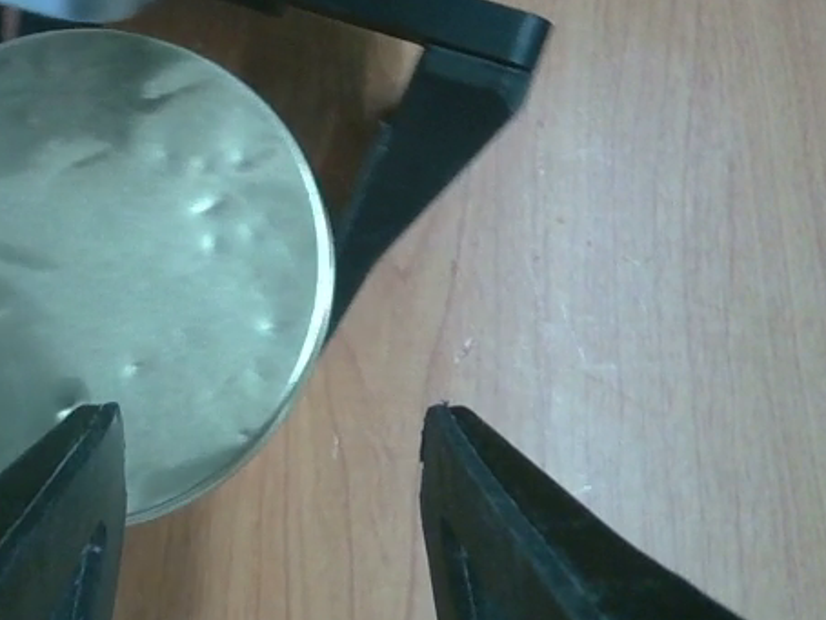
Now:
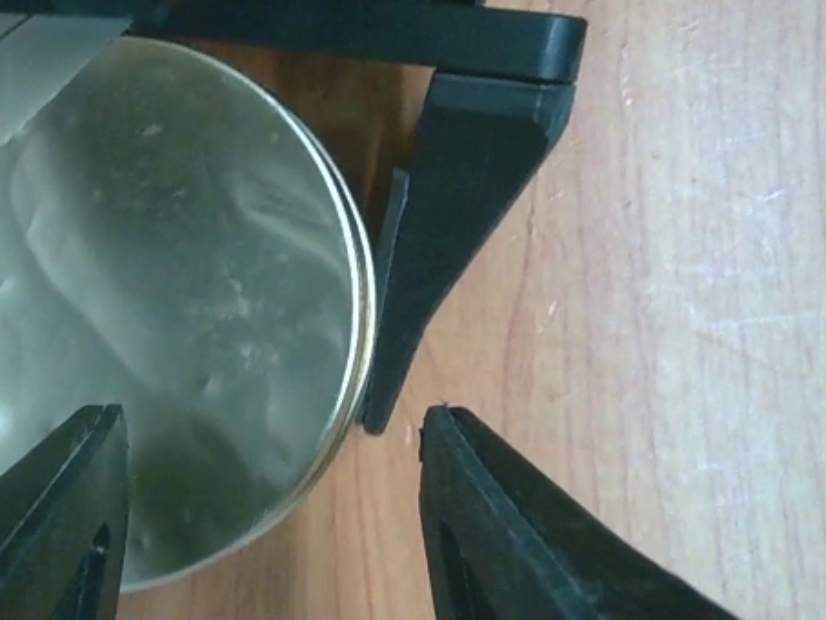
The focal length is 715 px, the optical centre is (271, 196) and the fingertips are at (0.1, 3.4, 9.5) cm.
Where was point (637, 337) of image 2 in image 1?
[537, 373]
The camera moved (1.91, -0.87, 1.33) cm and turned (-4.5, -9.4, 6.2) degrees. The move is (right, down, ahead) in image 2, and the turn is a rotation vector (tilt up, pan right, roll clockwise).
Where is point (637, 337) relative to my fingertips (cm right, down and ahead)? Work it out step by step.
Same point in image 1: (537, 373)
Lens distortion: small
Corrected for the turn = (537, 373) rotated by (4.5, 9.4, -6.2) degrees = (691, 288)
Disparity in x = 691 − 637 = 54 px
Pixels from centre = 691 − 271 = 420 px
Depth = (focal length × move right − pixels from centre × move ahead) / disparity = (715 × 1.91 − 420 × 1.33) / 54 = (1365.65 − 558.6) / 54 = 807.05 / 54 = 14.9 cm
Right of the camera = (x − centre x) × depth / focal length = (637 − 271) × 14.9 / 715 = 7.6 cm
Down from the camera = (y − centre y) × depth / focal length = (337 − 196) × 14.9 / 715 = 2.9 cm
Offset = (right, down, depth) − fingertips = (7.6, 2.9, 14.9) − (0.1, 3.4, 9.5) = (7.5, -0.5, 5.4) cm
Between the fingers? no
